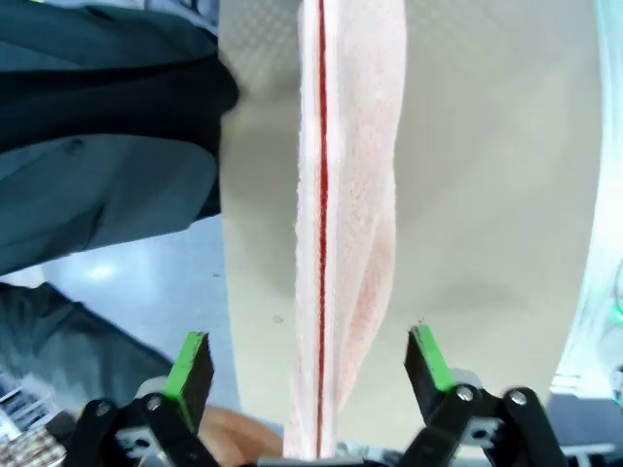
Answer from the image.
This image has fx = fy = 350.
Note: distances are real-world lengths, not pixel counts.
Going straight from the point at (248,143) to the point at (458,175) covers 32.4 cm.
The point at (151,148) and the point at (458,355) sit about 54.9 cm from each other.
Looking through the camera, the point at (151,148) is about 42.4 cm away.
